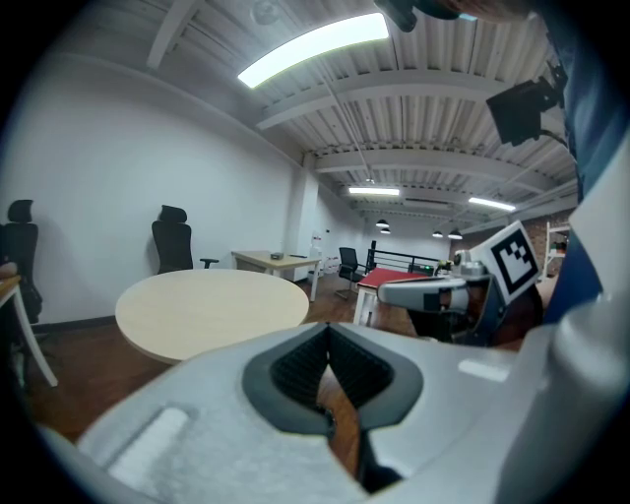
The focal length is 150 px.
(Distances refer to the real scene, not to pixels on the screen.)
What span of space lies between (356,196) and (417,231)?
242.0cm

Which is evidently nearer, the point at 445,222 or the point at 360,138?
the point at 360,138

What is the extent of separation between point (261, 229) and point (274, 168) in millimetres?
1019

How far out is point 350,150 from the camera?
7.859 ft

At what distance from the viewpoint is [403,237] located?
4.735 metres

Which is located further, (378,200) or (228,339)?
(378,200)

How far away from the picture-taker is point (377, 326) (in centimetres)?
163.1

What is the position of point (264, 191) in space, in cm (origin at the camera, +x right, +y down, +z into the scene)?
(-83.6, -89.9, 212.2)

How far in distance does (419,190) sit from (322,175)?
2511mm

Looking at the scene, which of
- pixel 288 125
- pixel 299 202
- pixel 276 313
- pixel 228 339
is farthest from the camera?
pixel 299 202

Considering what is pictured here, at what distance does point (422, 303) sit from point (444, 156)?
284.9 cm

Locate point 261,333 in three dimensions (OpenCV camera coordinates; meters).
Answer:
(-0.180, 0.262, 0.413)

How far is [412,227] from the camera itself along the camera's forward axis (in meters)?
4.577

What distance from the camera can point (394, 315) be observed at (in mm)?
1926

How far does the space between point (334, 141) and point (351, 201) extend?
118.85 inches

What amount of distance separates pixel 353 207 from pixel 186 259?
16.565 ft

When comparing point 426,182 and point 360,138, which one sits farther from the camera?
point 426,182

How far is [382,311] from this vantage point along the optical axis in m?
2.050

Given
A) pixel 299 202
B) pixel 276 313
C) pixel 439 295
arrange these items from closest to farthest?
pixel 439 295 < pixel 276 313 < pixel 299 202

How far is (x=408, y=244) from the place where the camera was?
183.92 inches

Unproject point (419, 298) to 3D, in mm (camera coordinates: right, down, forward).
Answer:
(107, 52, 136)

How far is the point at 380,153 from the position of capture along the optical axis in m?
2.153

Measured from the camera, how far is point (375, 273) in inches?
62.37
